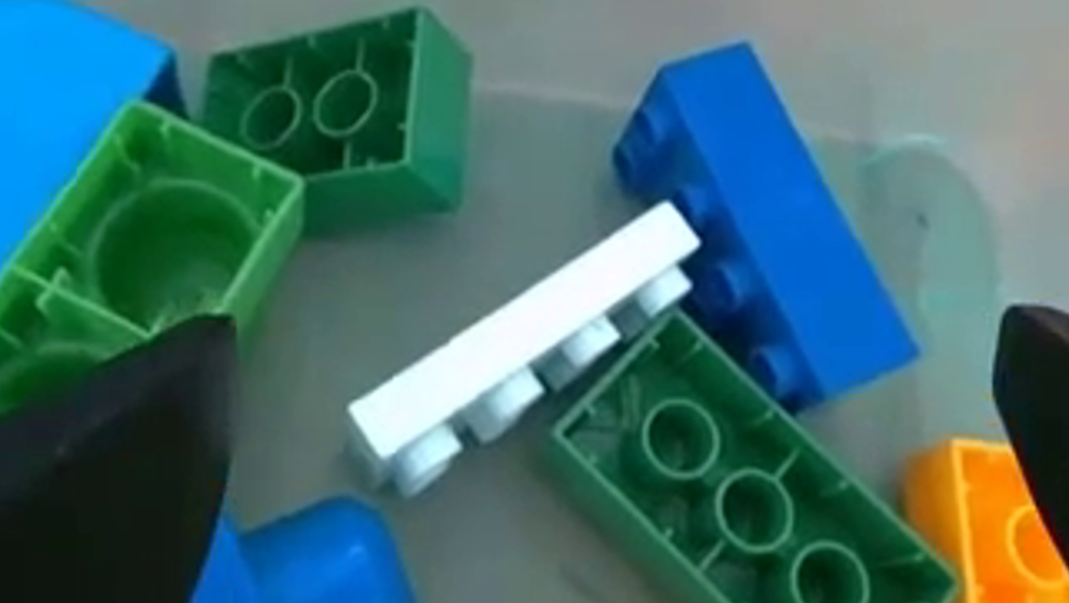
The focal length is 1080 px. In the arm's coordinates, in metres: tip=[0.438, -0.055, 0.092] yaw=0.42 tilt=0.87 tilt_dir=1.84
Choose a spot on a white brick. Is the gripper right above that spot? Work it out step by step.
White brick: at (527, 348)
Spot straight below the gripper: (477, 519)
Error right in the image ≈ 0.003 m
Error up in the image ≈ 0.021 m
Image right, in the arm's axes = (cos(yaw), sin(yaw)) = (cos(0.42), sin(0.42)) = (0.913, 0.408)
Image up, in the arm's axes = (-sin(yaw), cos(yaw)) = (-0.408, 0.913)
Move = error right * image right + error up * image up = 0.003 * (0.913, 0.408) + 0.021 * (-0.408, 0.913) = (-0.006, 0.020) m
Target = tip + move = (0.438, -0.055) + (-0.006, 0.020) = (0.432, -0.035) m
Length of the move = sqrt((-0.006)^2 + 0.020^2) = 0.021 m
Lined up (within 0.02 m)? 0.021 >= 0.02, so no
